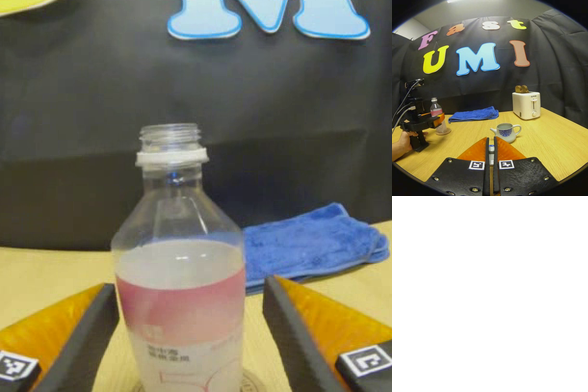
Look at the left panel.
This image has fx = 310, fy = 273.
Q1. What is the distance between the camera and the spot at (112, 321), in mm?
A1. 136 mm.

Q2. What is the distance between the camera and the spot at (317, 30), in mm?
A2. 429 mm.

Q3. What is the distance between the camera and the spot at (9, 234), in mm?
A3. 471 mm.

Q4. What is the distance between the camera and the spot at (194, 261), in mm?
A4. 117 mm.

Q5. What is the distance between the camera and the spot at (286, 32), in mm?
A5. 429 mm.

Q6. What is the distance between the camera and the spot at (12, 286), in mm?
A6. 352 mm.

